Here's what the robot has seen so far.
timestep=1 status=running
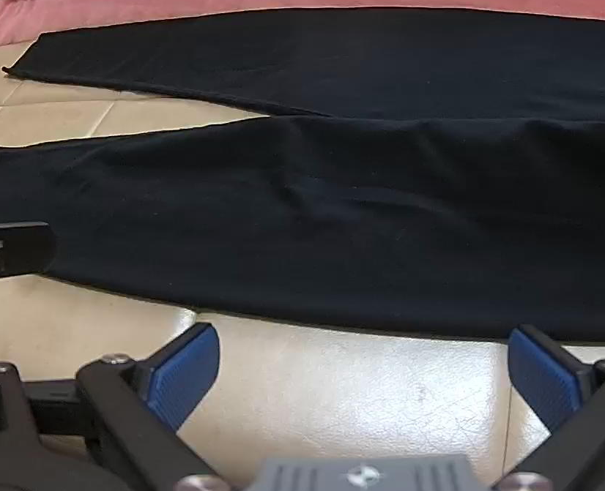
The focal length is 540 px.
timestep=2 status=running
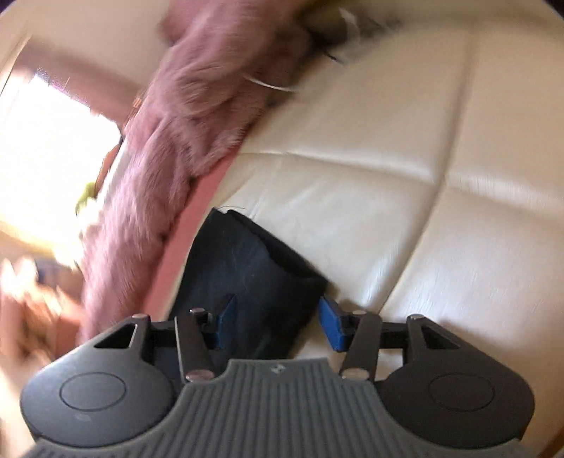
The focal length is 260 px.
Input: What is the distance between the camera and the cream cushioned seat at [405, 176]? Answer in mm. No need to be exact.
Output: Maybe 157 millimeters.
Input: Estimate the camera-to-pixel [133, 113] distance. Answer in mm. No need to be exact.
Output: 1728 millimeters.
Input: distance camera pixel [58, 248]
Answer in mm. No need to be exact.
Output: The depth is 1893 millimeters.
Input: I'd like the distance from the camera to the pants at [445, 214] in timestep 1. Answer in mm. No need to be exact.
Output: That's 356 millimeters.
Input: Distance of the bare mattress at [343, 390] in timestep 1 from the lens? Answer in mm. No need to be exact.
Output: It's 305 millimeters away.
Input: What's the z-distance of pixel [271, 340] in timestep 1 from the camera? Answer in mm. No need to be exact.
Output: It's about 335 millimeters away.
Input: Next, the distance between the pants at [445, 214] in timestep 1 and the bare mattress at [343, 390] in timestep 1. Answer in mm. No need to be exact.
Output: Around 135 millimeters, point to point.
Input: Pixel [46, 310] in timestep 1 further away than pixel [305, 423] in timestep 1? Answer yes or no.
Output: yes
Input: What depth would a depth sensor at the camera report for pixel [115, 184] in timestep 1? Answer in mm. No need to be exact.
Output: The depth is 452 millimeters.
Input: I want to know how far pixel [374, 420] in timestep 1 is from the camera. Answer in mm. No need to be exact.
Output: About 290 millimeters from the camera.
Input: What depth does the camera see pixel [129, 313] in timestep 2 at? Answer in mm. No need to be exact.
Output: Estimated at 466 millimeters.
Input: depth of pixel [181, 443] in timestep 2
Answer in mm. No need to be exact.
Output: Pixel [181, 443] in timestep 2 sits about 35 millimeters away.
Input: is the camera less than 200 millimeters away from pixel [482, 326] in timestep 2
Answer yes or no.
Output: yes
